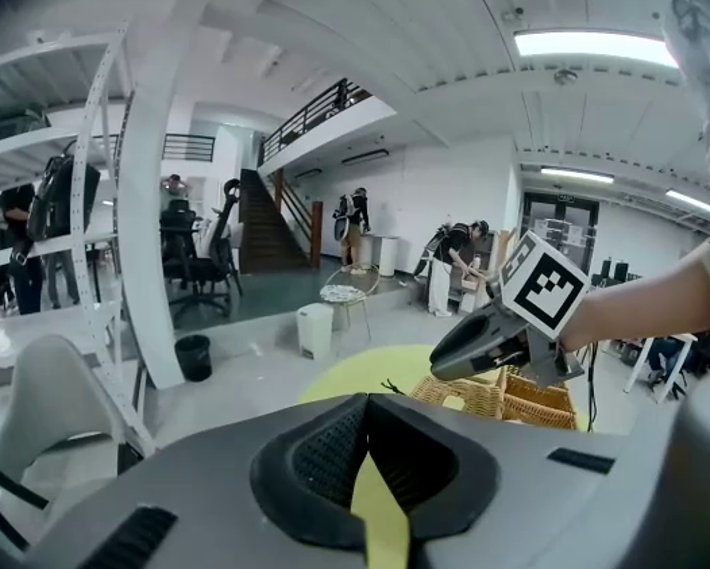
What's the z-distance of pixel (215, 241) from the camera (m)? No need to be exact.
1.4
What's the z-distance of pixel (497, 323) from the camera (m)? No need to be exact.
0.2
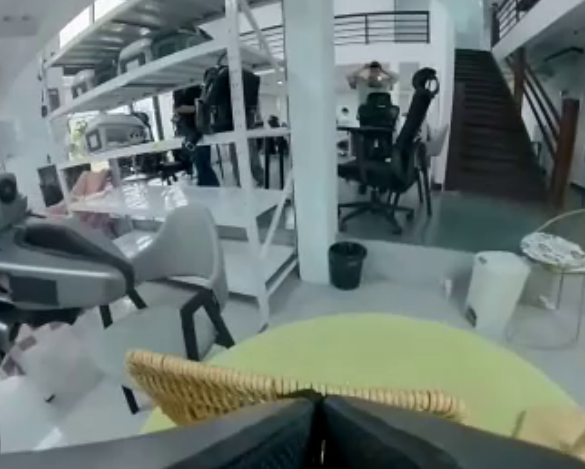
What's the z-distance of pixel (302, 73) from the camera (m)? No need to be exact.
1.4
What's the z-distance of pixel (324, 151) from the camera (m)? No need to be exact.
1.6
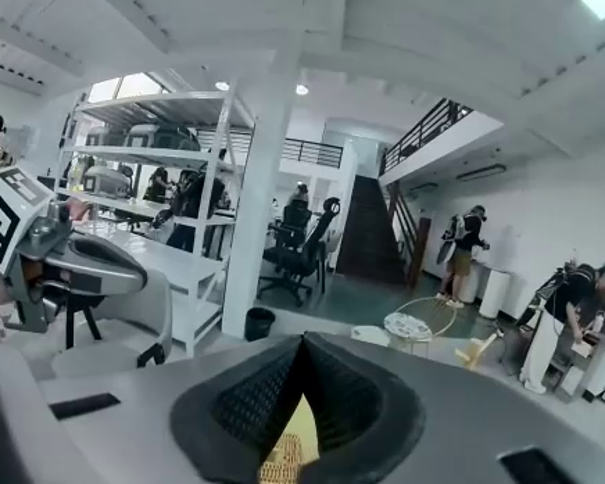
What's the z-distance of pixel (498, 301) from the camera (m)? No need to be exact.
2.2
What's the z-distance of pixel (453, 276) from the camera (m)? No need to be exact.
3.0
